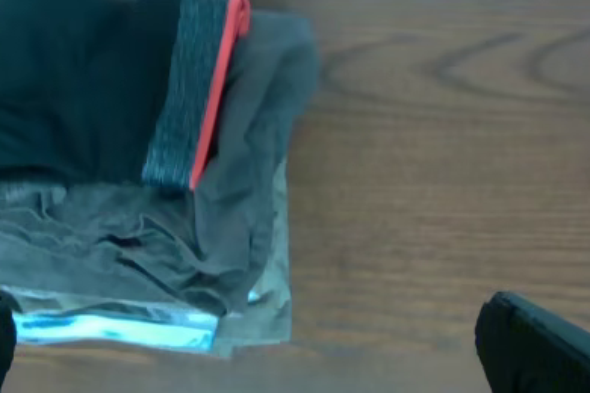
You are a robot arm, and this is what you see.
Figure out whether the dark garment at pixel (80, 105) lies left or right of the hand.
left

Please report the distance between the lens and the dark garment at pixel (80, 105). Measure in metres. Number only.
0.386

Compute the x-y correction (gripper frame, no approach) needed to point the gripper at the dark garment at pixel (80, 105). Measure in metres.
0.131 left / 0.069 down

